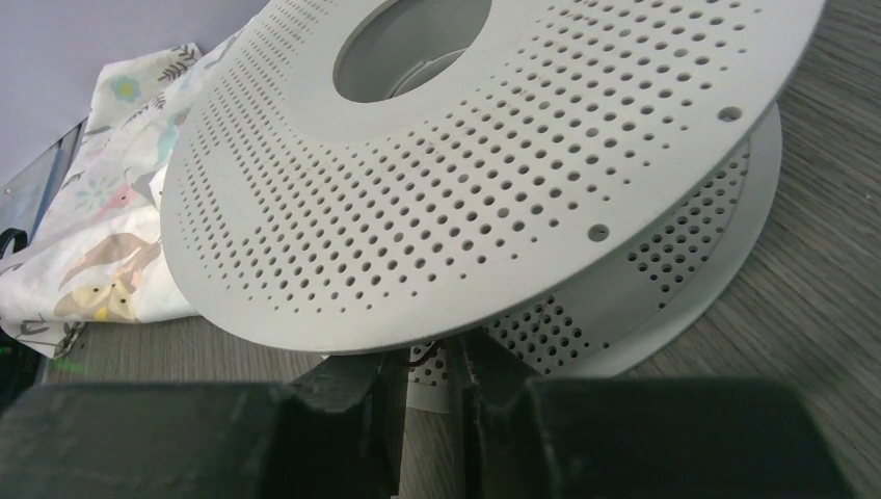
the cloth at (89, 274) lateral displacement (centimeters; use signs: + is right) = -18.2
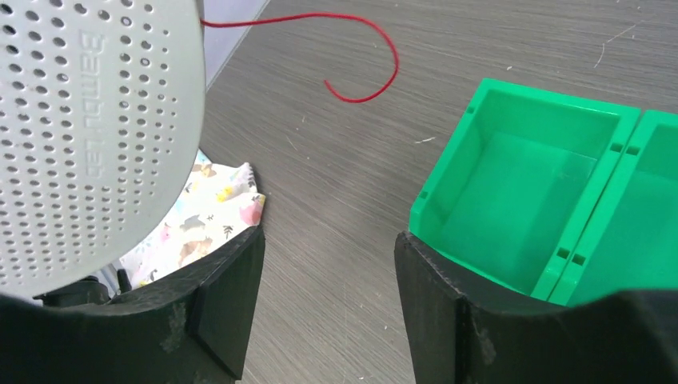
the white perforated spool at (102, 62) lateral displacement (centimeters; use signs: + is right) = -5.6
